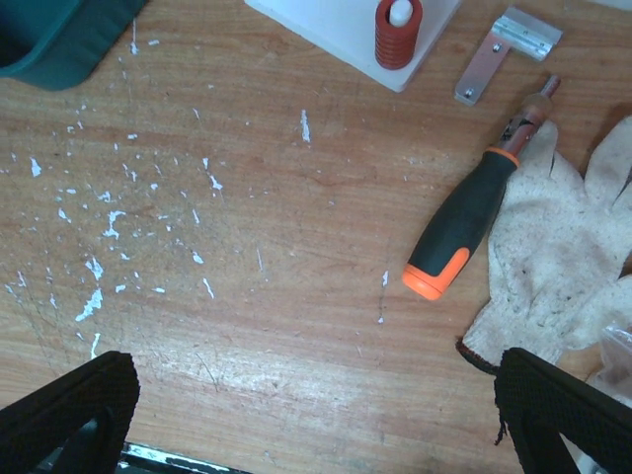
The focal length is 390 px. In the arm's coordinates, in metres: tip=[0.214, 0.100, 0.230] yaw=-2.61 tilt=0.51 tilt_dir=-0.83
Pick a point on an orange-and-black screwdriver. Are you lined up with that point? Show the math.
Orange-and-black screwdriver: pixel (452, 234)
Spot straight below the gripper: (352, 283)
Offset right in the picture: about 0.071 m
Offset up in the picture: about 0.038 m
Picture right, in the arm's axes = (cos(yaw), sin(yaw)) = (cos(-2.61), sin(-2.61)) = (-0.862, -0.507)
Picture up, in the arm's axes = (-sin(yaw), cos(yaw)) = (0.507, -0.862)
Move = offset right * picture right + offset up * picture up = 0.071 * (-0.862, -0.507) + 0.038 * (0.507, -0.862) = (-0.042, -0.069) m
Target = tip + move = (0.214, 0.100) + (-0.042, -0.069) = (0.172, 0.031) m
Length of the move = sqrt((-0.042)^2 + (-0.069)^2) = 0.081 m
Lined up (within 0.02 m)? 0.081 >= 0.02, so no
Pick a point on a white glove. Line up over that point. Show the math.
White glove: pixel (560, 237)
Spot straight below the gripper: (352, 283)
Offset right in the picture: about 0.154 m
Offset up in the picture: about 0.035 m
Picture right, in the arm's axes = (cos(yaw), sin(yaw)) = (cos(-2.61), sin(-2.61)) = (-0.862, -0.507)
Picture up, in the arm's axes = (-sin(yaw), cos(yaw)) = (0.507, -0.862)
Move = offset right * picture right + offset up * picture up = 0.154 * (-0.862, -0.507) + 0.035 * (0.507, -0.862) = (-0.115, -0.108) m
Target = tip + move = (0.214, 0.100) + (-0.115, -0.108) = (0.099, -0.008) m
Length of the move = sqrt((-0.115)^2 + (-0.108)^2) = 0.158 m
Lined up to begin with (within 0.02 m)? 0.158 >= 0.02, so no
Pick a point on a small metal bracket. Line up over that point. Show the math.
Small metal bracket: pixel (516, 30)
Spot straight below the gripper: (352, 283)
Offset right in the picture: about 0.125 m
Offset up in the picture: about 0.190 m
Picture right, in the arm's axes = (cos(yaw), sin(yaw)) = (cos(-2.61), sin(-2.61)) = (-0.862, -0.507)
Picture up, in the arm's axes = (-sin(yaw), cos(yaw)) = (0.507, -0.862)
Move = offset right * picture right + offset up * picture up = 0.125 * (-0.862, -0.507) + 0.190 * (0.507, -0.862) = (-0.011, -0.227) m
Target = tip + move = (0.214, 0.100) + (-0.011, -0.227) = (0.203, -0.127) m
Length of the move = sqrt((-0.011)^2 + (-0.227)^2) = 0.227 m
Lined up to begin with (within 0.02 m)? 0.227 >= 0.02, so no
